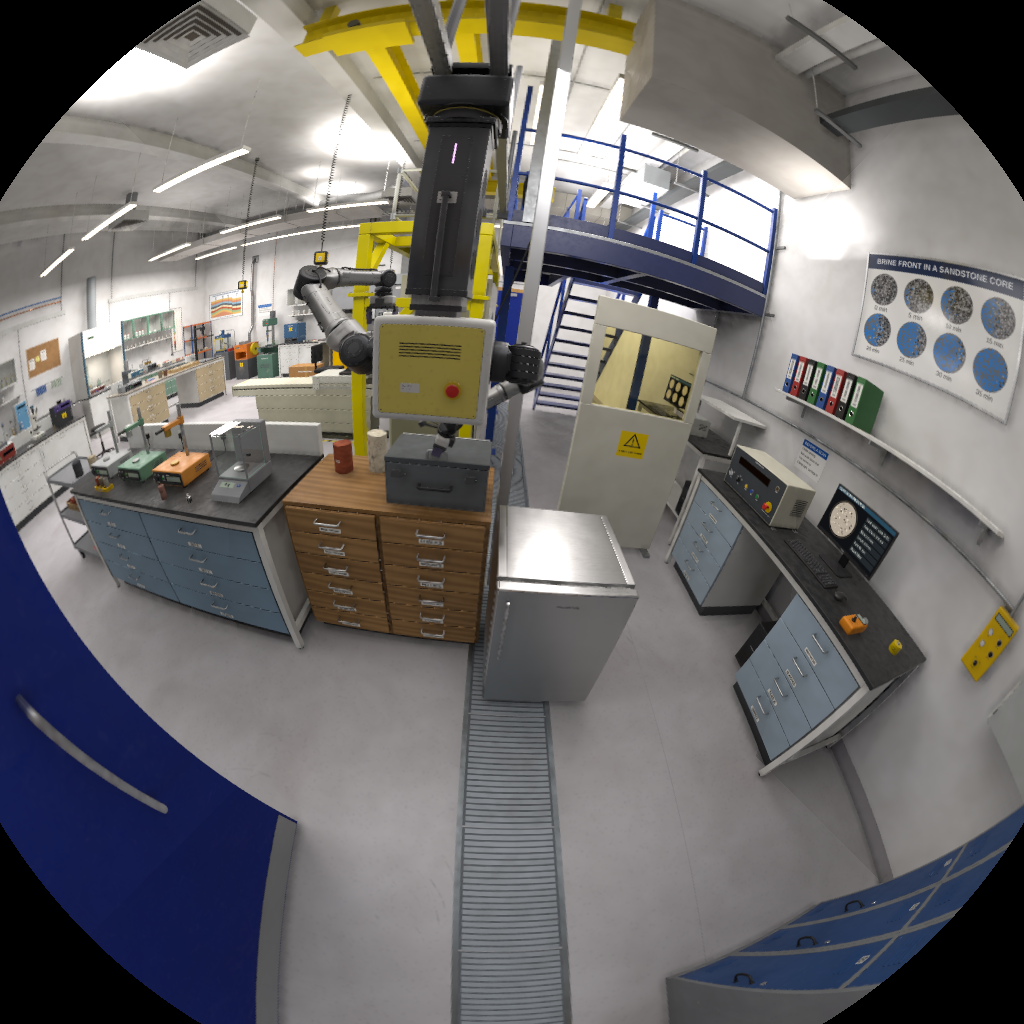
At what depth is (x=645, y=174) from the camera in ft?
10.267

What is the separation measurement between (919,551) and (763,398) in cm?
195.0

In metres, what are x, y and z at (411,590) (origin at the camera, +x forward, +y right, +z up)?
(1.688, -0.490, -0.383)

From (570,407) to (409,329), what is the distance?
19.204 feet

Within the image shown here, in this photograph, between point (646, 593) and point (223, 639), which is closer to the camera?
point (223, 639)

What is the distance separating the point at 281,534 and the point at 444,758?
136.3 cm

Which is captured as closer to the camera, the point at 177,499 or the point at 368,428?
the point at 177,499

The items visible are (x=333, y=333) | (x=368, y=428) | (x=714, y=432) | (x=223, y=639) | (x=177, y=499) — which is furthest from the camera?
(x=368, y=428)

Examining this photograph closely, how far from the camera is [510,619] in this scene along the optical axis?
133.7cm

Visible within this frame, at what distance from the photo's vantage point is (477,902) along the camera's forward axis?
80.9cm

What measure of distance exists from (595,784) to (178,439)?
327.5cm

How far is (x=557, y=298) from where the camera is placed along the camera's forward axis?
4.629 meters

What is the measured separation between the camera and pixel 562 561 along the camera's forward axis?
4.672 feet

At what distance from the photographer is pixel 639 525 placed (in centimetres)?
289.4

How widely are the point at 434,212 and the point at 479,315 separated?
1.981 m

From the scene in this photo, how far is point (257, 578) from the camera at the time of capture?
1.460 meters

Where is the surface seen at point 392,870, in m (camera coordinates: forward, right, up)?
(0.876, -0.479, -1.436)

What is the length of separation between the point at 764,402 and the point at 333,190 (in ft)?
29.621

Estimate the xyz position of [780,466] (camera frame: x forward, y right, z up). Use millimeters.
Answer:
(1965, 1819, 308)

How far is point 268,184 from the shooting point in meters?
3.521

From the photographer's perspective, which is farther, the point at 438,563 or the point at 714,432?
the point at 714,432

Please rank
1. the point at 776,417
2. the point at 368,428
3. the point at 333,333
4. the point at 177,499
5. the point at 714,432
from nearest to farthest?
the point at 333,333 → the point at 177,499 → the point at 776,417 → the point at 714,432 → the point at 368,428

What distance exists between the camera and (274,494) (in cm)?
146.5
